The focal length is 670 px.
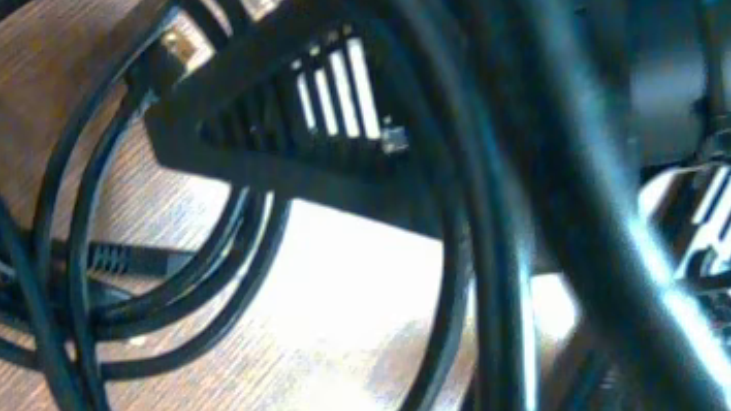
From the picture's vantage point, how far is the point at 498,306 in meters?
0.074

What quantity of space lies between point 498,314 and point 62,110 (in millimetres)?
181

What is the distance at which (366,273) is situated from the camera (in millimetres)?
280

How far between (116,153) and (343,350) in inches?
4.66

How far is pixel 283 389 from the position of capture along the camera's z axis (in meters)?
0.253

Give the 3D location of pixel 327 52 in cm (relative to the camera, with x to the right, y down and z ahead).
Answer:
(-0.8, -3.2, 14.5)

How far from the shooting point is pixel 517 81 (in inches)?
3.01

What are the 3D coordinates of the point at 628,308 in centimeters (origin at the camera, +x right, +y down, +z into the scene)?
(2.8, 1.1, 7.4)

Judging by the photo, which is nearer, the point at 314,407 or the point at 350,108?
the point at 350,108

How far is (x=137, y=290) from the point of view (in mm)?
220

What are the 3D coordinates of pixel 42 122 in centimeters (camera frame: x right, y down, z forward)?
(-10.2, -2.6, 20.6)

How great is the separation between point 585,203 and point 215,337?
16.9cm

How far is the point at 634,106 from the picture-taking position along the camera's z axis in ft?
0.408

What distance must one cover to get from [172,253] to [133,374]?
43mm

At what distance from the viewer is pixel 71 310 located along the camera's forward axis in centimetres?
18.9

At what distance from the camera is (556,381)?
0.348m

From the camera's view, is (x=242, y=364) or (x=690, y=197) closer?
(x=242, y=364)

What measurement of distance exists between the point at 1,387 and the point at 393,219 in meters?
0.135

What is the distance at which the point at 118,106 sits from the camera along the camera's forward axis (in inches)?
8.63

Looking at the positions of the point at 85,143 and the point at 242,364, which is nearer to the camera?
the point at 85,143

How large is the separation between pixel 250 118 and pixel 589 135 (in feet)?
0.319

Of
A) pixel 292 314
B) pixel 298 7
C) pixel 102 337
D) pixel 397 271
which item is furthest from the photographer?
pixel 397 271

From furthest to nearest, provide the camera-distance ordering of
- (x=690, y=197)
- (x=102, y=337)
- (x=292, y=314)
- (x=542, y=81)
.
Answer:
(x=690, y=197)
(x=292, y=314)
(x=102, y=337)
(x=542, y=81)
